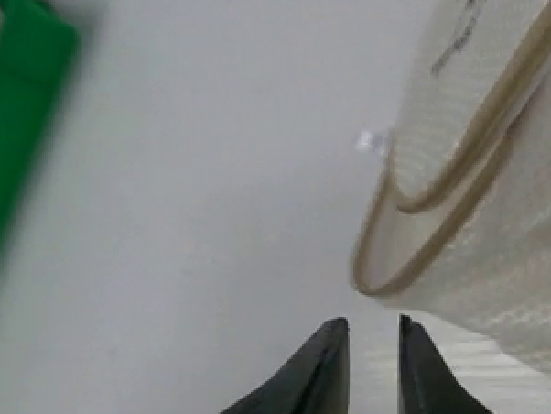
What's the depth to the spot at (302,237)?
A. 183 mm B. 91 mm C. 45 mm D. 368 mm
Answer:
D
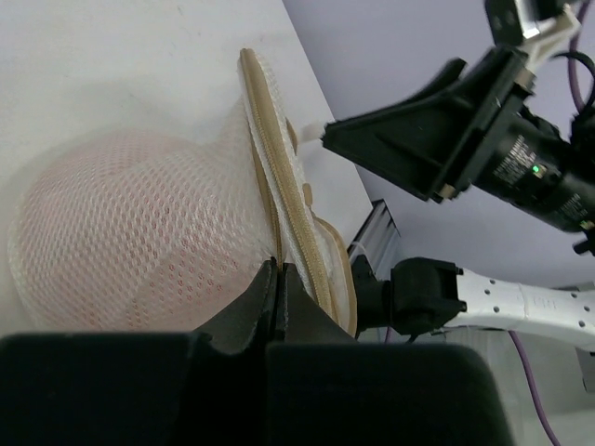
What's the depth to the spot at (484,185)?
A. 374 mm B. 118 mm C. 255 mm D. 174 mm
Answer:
C
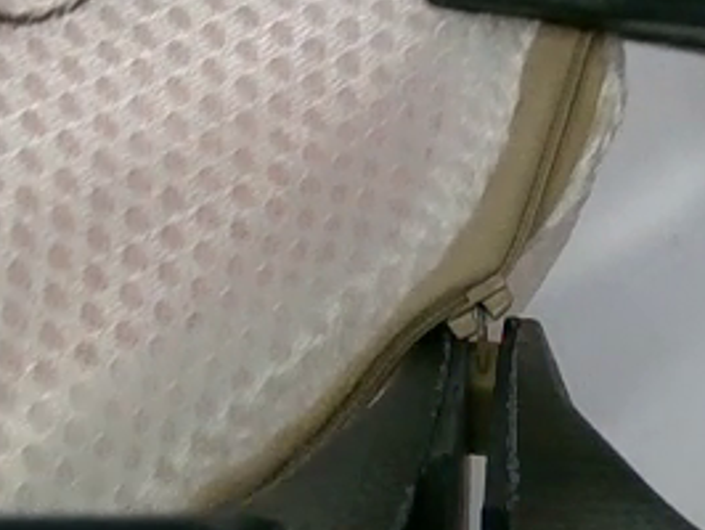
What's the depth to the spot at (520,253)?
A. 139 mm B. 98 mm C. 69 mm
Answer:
A
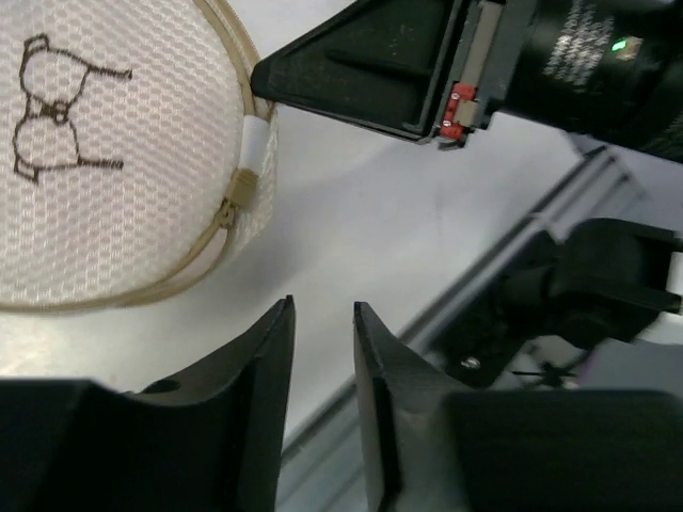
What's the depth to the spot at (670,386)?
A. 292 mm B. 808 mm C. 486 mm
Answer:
C
